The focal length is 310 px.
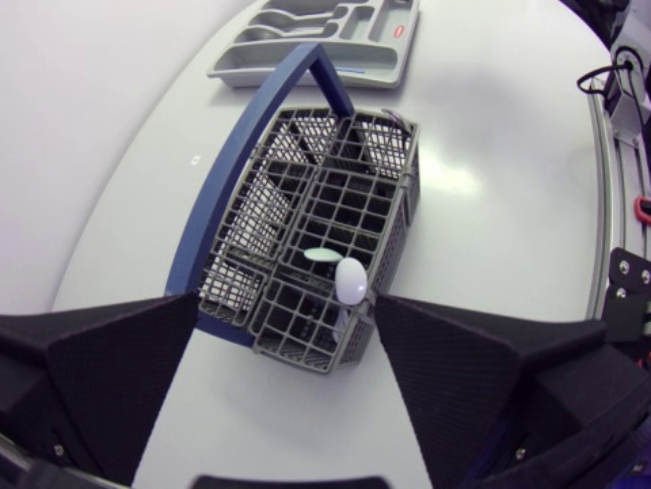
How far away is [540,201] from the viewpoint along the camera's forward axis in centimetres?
30.0

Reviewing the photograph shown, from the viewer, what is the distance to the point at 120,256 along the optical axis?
0.47 metres

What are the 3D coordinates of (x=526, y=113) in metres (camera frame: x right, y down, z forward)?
(0.290, -0.174, 0.337)

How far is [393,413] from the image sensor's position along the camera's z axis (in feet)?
0.92

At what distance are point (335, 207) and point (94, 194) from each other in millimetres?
626

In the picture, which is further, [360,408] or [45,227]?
[45,227]

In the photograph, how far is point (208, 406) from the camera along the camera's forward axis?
0.33 meters

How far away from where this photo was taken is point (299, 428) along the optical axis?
0.30 meters

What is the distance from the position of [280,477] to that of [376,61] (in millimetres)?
599

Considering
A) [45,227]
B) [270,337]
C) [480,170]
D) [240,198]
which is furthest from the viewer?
[45,227]

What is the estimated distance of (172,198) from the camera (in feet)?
1.55

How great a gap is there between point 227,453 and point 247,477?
41 mm

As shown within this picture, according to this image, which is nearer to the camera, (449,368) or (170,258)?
(449,368)

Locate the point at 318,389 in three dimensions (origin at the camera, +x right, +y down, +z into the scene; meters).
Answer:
(-0.005, 0.157, 0.309)

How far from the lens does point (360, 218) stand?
0.24 meters

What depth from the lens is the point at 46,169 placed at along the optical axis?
16.73 inches

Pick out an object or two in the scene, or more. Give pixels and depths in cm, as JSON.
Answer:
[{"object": "basket", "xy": [316, 216], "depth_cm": 23.9}, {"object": "white spoon", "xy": [351, 283], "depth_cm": 19.7}]

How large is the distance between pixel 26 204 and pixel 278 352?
621 millimetres
